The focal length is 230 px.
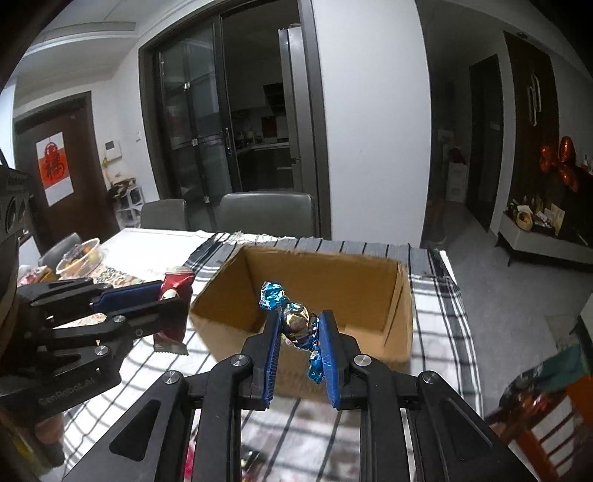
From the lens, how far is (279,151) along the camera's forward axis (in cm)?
314.5

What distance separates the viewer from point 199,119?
140.0cm

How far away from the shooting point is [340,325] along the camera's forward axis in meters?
0.359

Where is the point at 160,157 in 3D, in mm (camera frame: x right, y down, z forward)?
(-1256, -888, 1643)

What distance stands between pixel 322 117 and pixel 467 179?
2.640 meters

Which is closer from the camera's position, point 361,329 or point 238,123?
point 361,329

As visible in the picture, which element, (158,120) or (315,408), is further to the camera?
(158,120)

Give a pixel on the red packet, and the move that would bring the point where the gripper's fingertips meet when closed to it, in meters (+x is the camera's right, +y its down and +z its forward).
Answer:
(179, 286), offset (-0.080, -0.016, 0.006)

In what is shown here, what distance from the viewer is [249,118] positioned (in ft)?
10.917

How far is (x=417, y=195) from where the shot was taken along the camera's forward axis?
1.169 metres

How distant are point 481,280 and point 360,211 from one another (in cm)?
116.1

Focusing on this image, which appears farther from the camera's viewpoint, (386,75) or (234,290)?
(386,75)

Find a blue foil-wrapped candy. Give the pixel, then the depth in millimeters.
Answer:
(293, 315), 119 millimeters

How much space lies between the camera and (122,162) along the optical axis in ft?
5.516

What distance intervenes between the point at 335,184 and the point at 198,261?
0.958 meters

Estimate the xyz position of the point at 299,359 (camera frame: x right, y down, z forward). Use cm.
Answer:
(0.0, 9.5, 19.4)

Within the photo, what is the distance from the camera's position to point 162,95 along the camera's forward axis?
4.319 feet

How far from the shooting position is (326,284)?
0.324 metres

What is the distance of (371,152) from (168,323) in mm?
1268

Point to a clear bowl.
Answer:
(80, 256)
